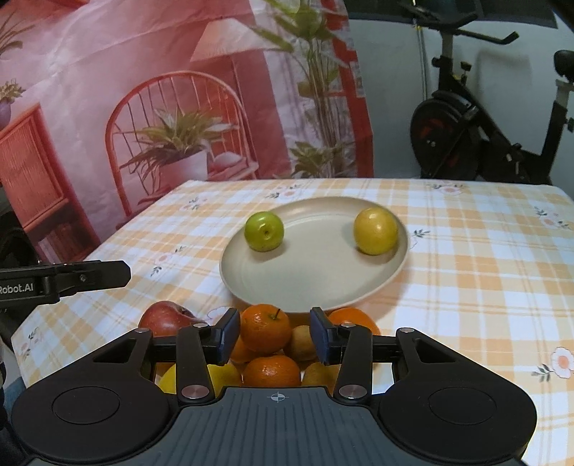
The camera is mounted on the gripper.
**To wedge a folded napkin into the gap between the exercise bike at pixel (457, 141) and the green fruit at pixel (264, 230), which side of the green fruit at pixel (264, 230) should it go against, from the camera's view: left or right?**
right

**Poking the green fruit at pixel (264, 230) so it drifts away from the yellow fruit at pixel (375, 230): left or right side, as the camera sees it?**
right

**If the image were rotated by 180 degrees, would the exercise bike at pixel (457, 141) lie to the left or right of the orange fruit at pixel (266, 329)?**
left

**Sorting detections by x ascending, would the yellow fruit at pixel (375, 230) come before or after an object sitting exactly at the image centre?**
after

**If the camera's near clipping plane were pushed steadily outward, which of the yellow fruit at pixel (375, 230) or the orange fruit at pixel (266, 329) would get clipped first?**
the orange fruit

